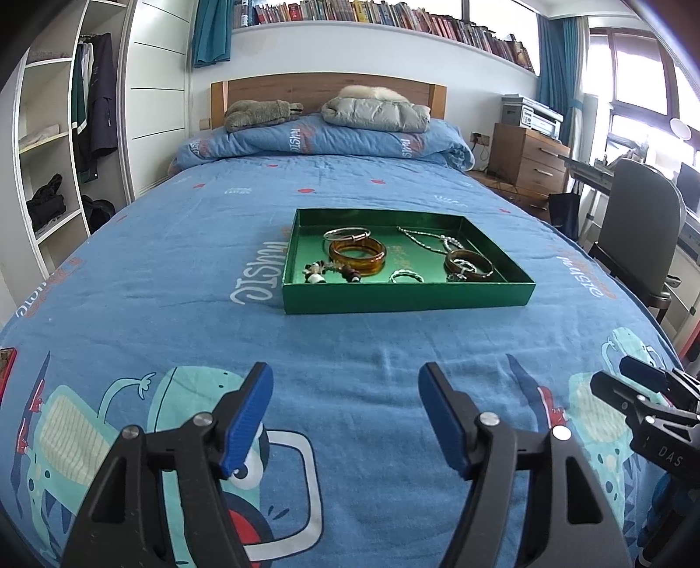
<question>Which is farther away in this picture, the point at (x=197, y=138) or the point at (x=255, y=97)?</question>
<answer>the point at (x=255, y=97)</answer>
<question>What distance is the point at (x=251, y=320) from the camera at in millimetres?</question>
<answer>253mm</answer>
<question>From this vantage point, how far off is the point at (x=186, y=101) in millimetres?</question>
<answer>1255mm</answer>
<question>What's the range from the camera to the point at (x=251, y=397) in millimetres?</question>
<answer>85mm</answer>
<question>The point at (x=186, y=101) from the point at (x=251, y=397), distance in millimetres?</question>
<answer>2116mm</answer>
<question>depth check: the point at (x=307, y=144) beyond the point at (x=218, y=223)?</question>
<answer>yes</answer>
